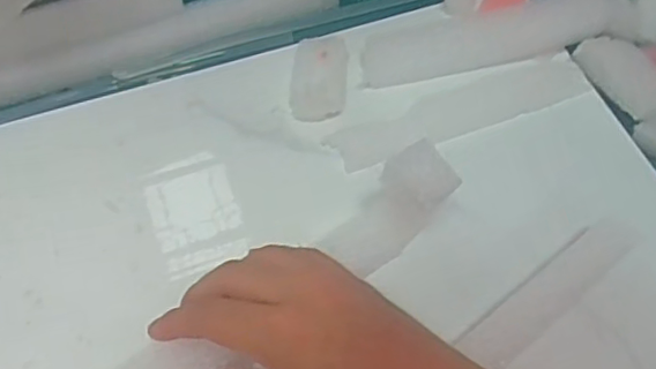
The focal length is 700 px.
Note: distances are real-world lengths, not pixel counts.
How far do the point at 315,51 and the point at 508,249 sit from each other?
6.62 inches

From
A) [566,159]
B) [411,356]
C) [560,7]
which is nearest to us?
[411,356]

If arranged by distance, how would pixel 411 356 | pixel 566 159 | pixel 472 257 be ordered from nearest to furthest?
pixel 411 356
pixel 472 257
pixel 566 159

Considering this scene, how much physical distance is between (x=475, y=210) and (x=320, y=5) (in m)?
0.18

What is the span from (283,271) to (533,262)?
0.451 ft

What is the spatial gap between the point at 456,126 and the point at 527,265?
0.10m

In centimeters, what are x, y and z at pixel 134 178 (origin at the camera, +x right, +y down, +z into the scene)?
(-11.2, -0.4, 40.5)

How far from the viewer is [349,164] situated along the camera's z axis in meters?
0.41

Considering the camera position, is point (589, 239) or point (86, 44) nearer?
point (589, 239)

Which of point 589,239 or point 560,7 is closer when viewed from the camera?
point 589,239

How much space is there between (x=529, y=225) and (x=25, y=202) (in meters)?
0.28

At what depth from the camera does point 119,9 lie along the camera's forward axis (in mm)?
427

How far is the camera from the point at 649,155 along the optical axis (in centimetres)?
42.1

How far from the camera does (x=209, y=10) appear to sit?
0.45m

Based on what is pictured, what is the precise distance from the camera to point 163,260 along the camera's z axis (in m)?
0.38

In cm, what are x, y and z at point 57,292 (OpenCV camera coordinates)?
(-14.1, 5.6, 36.6)

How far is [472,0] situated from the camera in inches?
18.63

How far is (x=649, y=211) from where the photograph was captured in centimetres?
39.6

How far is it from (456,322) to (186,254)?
0.15 metres

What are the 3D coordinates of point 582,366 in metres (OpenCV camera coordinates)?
(0.127, 0.091, 0.349)

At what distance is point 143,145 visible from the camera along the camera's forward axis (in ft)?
1.36

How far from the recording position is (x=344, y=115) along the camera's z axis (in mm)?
430

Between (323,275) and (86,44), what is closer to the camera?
(323,275)
